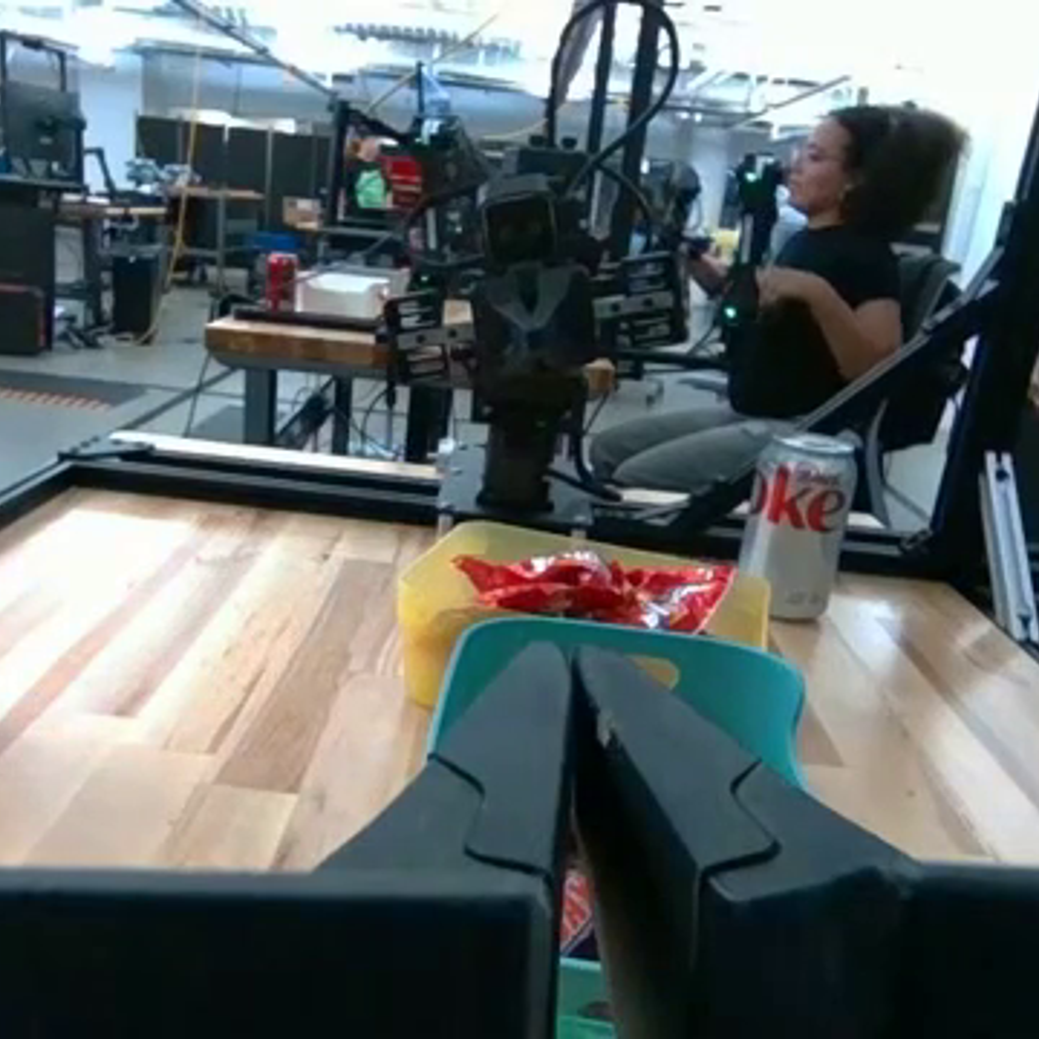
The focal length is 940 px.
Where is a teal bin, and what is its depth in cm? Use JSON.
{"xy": [731, 679], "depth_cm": 40.9}
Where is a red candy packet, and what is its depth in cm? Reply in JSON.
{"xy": [578, 587], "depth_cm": 47.7}
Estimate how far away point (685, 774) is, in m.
0.072
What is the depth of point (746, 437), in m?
2.195
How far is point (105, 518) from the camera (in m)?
0.709
